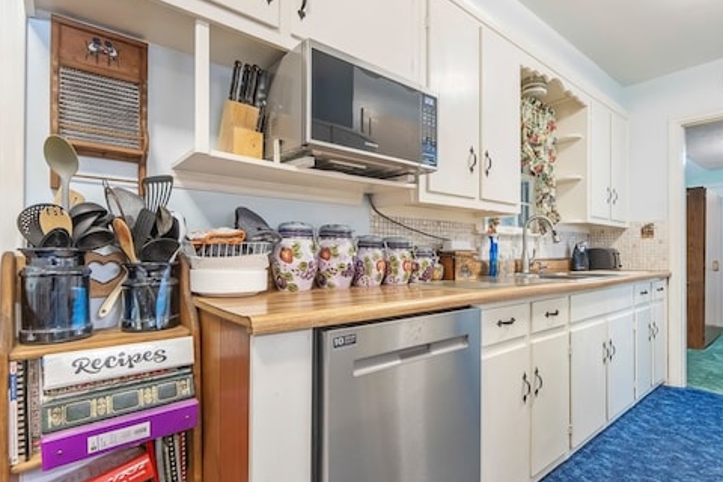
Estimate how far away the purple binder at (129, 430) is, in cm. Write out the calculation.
Opposite edges: (39, 454), (198, 412)
Physical size ≈ 37.3 cm
Size in the image = √((198 − 39)² + (454 − 412)²) = 164 px
Focal length ≈ 400 px
Distance = focal length × physical size ÷ size in the image = 400 × 37.3 ÷ 164 = 91.0 cm
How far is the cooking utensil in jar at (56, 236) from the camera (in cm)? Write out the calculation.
Opposite edges: (40, 242), (71, 242)
Physical size ≈ 7.7 cm
Size in the image = 71 − 40 = 31 px
Distance = focal length × physical size ÷ size in the image = 400 × 7.7 ÷ 31 = 99.4 cm
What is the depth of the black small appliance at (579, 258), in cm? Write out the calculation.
Opposite edges: (578, 241), (580, 271)
Physical size ≈ 23.2 cm
Size in the image = √((580 − 578)² + (271 − 241)²) = 30 px
Distance = focal length × physical size ÷ size in the image = 400 × 23.2 ÷ 30 = 309.3 cm
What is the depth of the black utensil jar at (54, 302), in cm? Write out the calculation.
Opposite edges: (54, 248), (54, 343)
Physical size ≈ 22.2 cm
Size in the image = 343 − 248 = 95 px
Distance = focal length × physical size ÷ size in the image = 400 × 22.2 ÷ 95 = 93.5 cm
